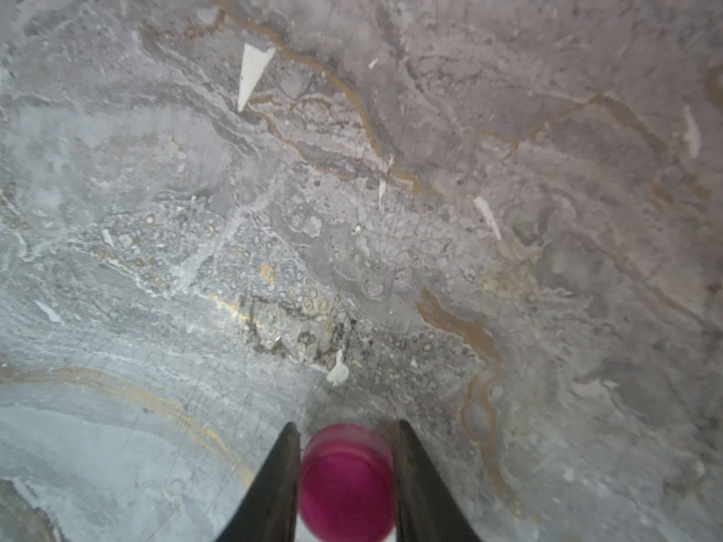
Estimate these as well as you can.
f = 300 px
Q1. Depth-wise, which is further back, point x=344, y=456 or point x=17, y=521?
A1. point x=17, y=521

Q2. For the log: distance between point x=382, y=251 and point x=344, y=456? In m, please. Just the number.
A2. 0.057

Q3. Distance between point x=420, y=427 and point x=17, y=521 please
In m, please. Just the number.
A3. 0.167

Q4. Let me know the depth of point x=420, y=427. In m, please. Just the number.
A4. 0.098

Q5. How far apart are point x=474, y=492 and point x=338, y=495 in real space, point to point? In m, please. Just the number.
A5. 0.044

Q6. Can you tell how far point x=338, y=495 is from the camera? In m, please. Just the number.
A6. 0.088

